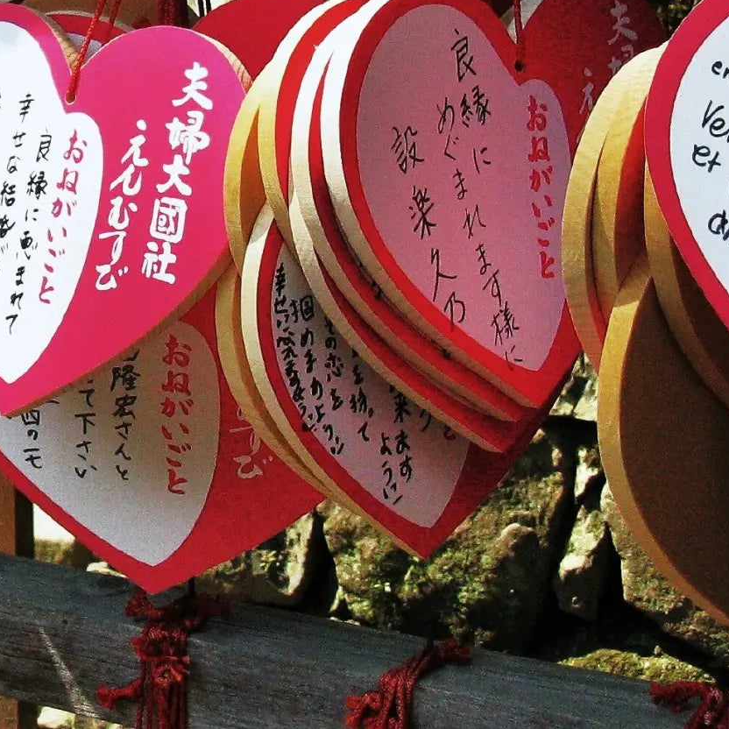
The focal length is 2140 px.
<question>Tell me the distance from the viewpoint to the wooden ema tablet @ (470,159). (in centimetres) Say it as you would aloud.</question>
<answer>fifty-two centimetres</answer>
